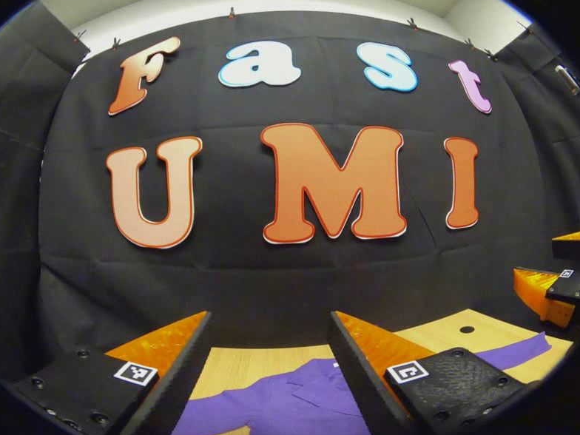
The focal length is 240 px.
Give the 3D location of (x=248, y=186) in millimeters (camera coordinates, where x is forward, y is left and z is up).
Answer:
(584, 102, 90)

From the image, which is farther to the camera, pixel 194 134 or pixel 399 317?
pixel 399 317

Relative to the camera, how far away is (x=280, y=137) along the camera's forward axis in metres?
0.574

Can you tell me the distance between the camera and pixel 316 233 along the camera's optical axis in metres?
0.606

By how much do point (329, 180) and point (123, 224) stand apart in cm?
60.2

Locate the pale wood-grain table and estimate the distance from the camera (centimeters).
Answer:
[245,365], 58.7 centimeters

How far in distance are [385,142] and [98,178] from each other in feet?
2.878

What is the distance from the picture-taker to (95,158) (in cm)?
55.8

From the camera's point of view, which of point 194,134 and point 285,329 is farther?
point 285,329

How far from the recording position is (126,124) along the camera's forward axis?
0.563m

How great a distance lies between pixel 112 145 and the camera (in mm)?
562

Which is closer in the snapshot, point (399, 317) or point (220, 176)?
point (220, 176)

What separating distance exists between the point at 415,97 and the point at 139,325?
1.269 metres

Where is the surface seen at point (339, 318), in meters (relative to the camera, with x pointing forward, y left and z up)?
(0.138, -0.033, -0.073)

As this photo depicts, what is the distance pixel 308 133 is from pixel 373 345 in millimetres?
572

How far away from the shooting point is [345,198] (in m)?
0.590

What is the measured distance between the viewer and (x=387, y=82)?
0.597 m

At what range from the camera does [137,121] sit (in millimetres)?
565
